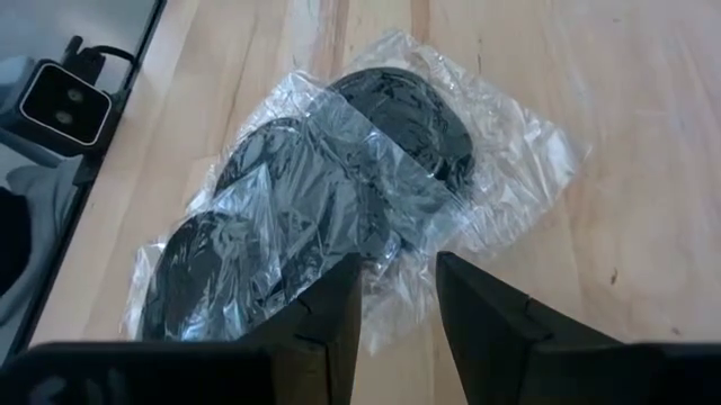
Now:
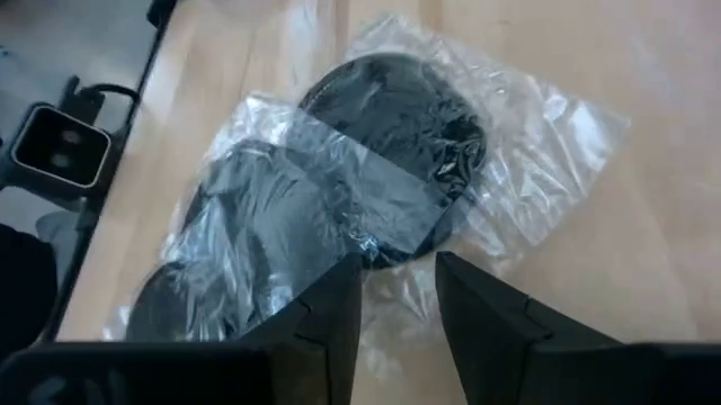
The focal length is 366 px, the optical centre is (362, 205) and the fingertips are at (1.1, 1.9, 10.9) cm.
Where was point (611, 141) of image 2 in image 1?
[575, 163]
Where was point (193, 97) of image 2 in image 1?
[194, 71]
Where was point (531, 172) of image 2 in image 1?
[510, 183]
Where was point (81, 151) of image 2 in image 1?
[83, 110]
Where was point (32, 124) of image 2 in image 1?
[38, 79]
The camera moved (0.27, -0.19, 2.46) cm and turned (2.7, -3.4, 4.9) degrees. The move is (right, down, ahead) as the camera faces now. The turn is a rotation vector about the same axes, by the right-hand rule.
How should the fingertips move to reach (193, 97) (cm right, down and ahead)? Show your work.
In image 1: (194, 71)
Lens distortion: small
Corrected for the turn = (194, 71) rotated by (-2.7, 3.4, -4.9) degrees = (212, 107)
Parallax in x = 212 − 193 = 19 px
Pixels from centre = 212 − 362 = -150 px
Depth = (focal length × move right − pixels from centre × move ahead) / parallax = (366 × 0.27 − (-150) × 2.46) / 19 = (98.82 − (-369)) / 19 = 467.82 / 19 = 24.6 cm
Right of the camera = (x − centre x) × depth / focal length = (193 − 362) × 24.6 / 366 = -11.4 cm
Down from the camera = (y − centre y) × depth / focal length = (97 − 205) × 24.6 / 366 = -7.3 cm
From the fingertips = (right, down, depth) − fingertips = (-11.4, -7.3, 24.6) − (1.1, 1.9, 10.9) = (-12.5, -9.2, 13.7) cm
Would the fingertips close on that exact spot? no
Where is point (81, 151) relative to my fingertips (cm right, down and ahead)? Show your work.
In image 1: (83, 110)
Lens distortion: small
Corrected for the turn = (83, 110) rotated by (-2.7, 3.4, -4.9) degrees = (112, 154)
Parallax in x = 112 − 81 = 31 px
Pixels from centre = 112 − 362 = -250 px
Depth = (focal length × move right − pixels from centre × move ahead) / parallax = (366 × 0.27 − (-250) × 2.46) / 31 = (98.82 − (-615)) / 31 = 713.82 / 31 = 23.0 cm
Right of the camera ≈ -17.9 cm
Down from the camera ≈ -3.4 cm
From the fingertips = (right, down, depth) − fingertips = (-17.9, -3.4, 23.0) − (1.1, 1.9, 10.9) = (-19.0, -5.3, 12.1) cm
Would the fingertips close on that exact spot? no
